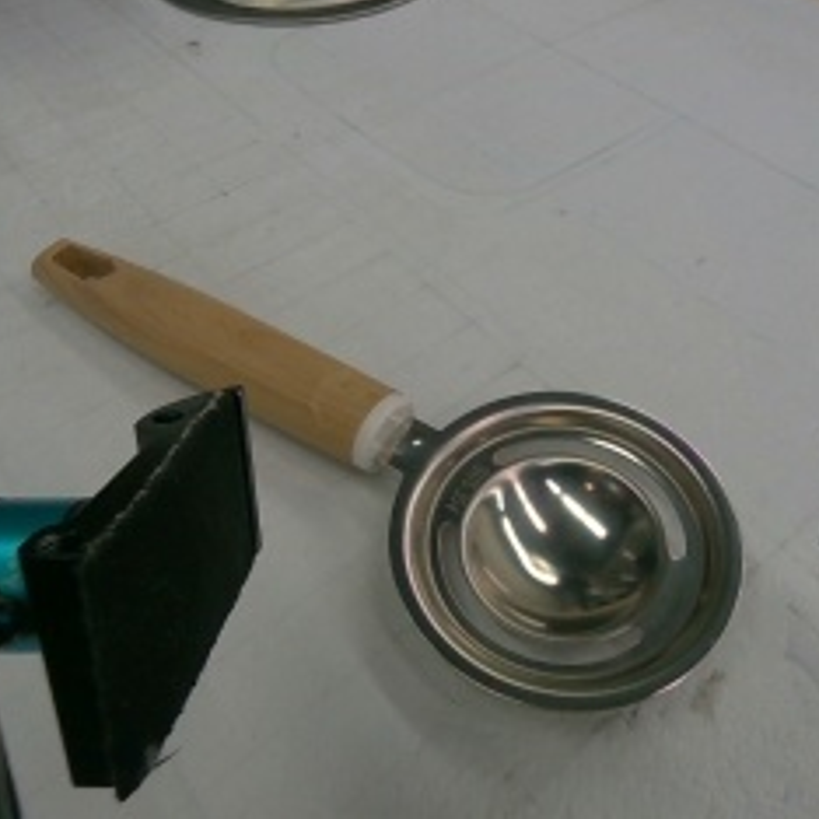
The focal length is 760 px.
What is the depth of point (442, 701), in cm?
15.0
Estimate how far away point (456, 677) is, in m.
0.153
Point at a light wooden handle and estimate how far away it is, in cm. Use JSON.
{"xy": [190, 334], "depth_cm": 18.5}
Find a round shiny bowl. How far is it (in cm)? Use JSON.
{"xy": [561, 523], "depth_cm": 16.5}
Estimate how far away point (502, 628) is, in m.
0.152
